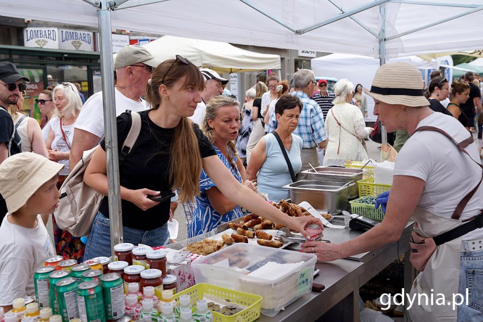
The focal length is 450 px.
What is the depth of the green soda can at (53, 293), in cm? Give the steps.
Edges: (66, 270), (53, 313)
Actual size ~ 15.2 cm
Apparent size = sqrt((66 - 53)**2 + (313 - 270)**2) = 45 px
Depth = focal length * actual size / apparent size = 450 * 15.2 / 45 = 152.0 cm
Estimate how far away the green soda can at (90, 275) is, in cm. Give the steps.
Edges: (81, 274), (102, 274)
Actual size ~ 7.2 cm
Apparent size = 102 - 81 = 21 px
Depth = focal length * actual size / apparent size = 450 * 7.2 / 21 = 154.3 cm
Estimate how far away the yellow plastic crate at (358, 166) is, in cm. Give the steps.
Edges: (345, 165), (376, 162)
Actual size ~ 32.5 cm
Apparent size = sqrt((376 - 345)**2 + (165 - 162)**2) = 31 px
Depth = focal length * actual size / apparent size = 450 * 32.5 / 31 = 471.8 cm
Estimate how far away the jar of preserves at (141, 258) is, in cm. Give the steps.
Edges: (142, 244), (136, 264)
Actual size ~ 8.5 cm
Apparent size = sqrt((142 - 136)**2 + (264 - 244)**2) = 21 px
Depth = focal length * actual size / apparent size = 450 * 8.5 / 21 = 182.1 cm
